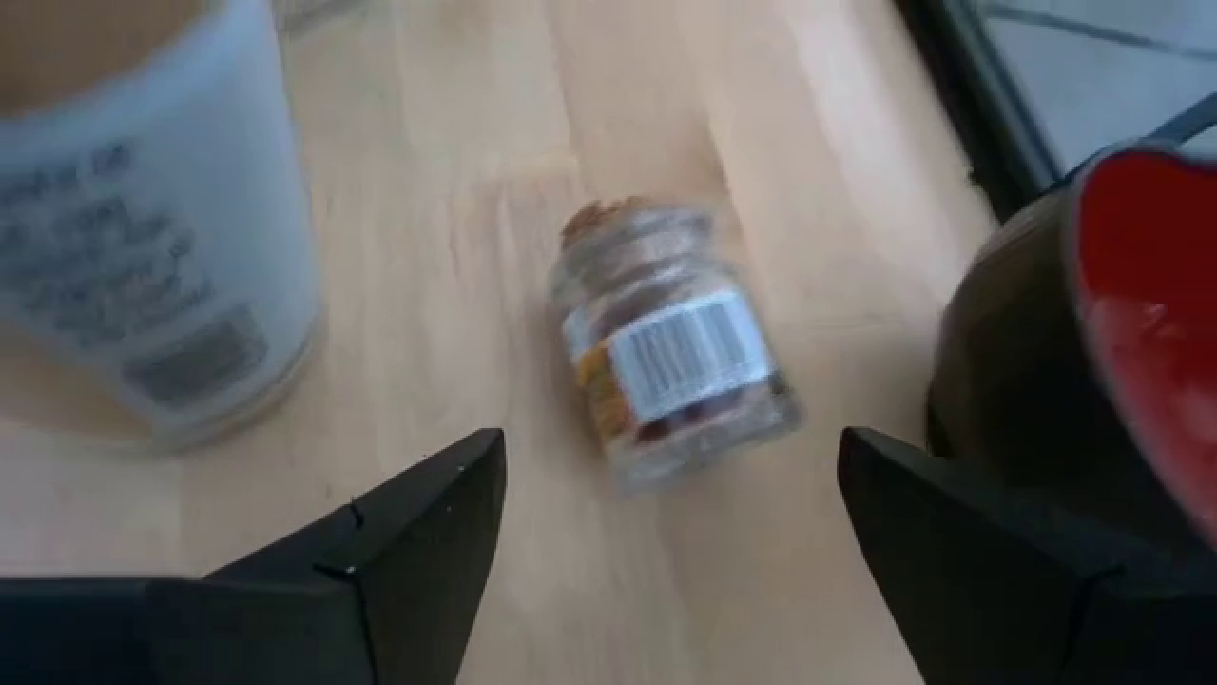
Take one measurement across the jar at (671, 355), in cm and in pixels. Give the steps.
Physical span ≈ 5.7 cm
Edges: (610, 207), (713, 457)
Apparent span = sqrt((713 - 610)^2 + (457 - 207)^2) = 270 px
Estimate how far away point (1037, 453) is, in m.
0.12
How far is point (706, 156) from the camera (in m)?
0.20
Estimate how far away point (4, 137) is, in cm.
5.1
